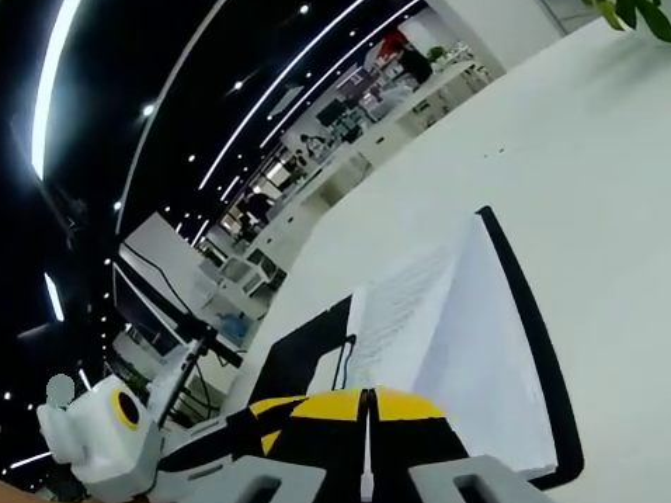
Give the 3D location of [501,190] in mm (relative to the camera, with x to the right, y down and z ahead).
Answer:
(216, -82, 340)

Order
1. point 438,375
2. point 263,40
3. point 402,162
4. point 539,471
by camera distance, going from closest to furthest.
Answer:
point 539,471
point 438,375
point 402,162
point 263,40

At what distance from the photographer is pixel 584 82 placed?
0.328m

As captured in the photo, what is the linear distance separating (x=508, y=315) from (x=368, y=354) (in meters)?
0.160

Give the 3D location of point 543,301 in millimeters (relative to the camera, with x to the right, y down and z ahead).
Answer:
(161, 38, 187)

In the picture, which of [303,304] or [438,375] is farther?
[303,304]

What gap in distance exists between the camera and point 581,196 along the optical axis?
0.703 feet

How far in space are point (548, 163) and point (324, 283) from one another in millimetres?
472

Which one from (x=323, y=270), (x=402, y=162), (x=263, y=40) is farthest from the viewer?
(x=263, y=40)

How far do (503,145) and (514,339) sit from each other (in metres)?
0.382

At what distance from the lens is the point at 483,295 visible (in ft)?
0.775

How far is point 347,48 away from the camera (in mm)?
5354

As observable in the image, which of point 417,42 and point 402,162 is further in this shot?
point 417,42

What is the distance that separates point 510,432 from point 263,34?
4.586 m

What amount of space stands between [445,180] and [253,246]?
2.952m

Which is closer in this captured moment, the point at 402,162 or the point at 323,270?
the point at 323,270

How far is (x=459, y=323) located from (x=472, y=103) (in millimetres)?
826

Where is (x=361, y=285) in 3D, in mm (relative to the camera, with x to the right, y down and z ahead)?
(39, 52, 447)

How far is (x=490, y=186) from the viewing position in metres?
0.370

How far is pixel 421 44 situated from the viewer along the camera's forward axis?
490.9 centimetres

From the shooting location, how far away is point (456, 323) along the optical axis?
0.239 m

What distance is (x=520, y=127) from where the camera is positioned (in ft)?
1.378

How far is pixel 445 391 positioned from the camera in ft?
0.636
